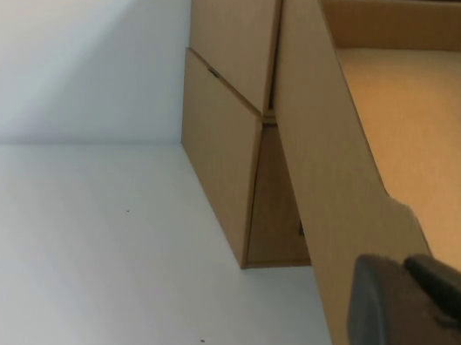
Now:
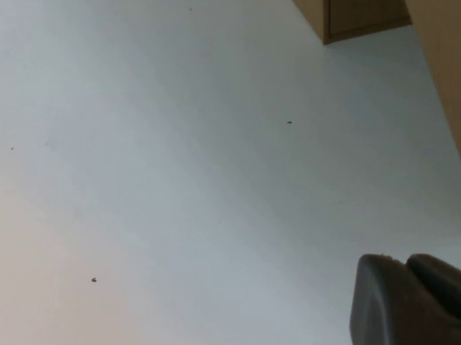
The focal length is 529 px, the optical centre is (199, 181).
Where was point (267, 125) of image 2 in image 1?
[182, 339]
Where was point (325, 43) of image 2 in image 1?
[242, 267]
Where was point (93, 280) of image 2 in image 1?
out of view
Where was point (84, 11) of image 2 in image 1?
[30, 194]
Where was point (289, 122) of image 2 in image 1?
[203, 339]
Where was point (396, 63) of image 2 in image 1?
[300, 299]
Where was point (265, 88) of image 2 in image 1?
[185, 301]
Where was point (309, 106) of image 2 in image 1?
[223, 327]
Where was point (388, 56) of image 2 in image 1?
[294, 291]
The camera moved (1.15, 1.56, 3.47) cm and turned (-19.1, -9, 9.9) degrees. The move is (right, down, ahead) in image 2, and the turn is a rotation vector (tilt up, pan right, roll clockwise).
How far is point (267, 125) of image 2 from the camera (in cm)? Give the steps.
Same point in image 1: (182, 339)
Lens distortion: small
With the camera's turn undone = (182, 339) rotated by (19.1, 9, -9.9) degrees = (276, 153)
Disparity in y = 153 - 125 = 28 px
Pixels from centre = 153 - 181 = -28 px
Depth = (focal length · move down - pixels from centre · move ahead) / disparity = (529 · 1.56 - (-28) · 3.47) / 28 = (825.24 - (-97.16)) / 28 = 922.4 / 28 = 32.9 cm
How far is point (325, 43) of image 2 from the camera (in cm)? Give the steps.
Same point in image 1: (242, 267)
Lens distortion: small
With the camera's turn undone = (242, 267) rotated by (19.1, 9, -9.9) degrees = (327, 73)
Disparity in y = 73 - 43 = 30 px
Pixels from centre = 73 - 181 = -108 px
Depth = (focal length · move down - pixels from centre · move ahead) / disparity = (529 · 1.56 - (-108) · 3.47) / 30 = (825.24 - (-374.76)) / 30 = 1200 / 30 = 40.0 cm
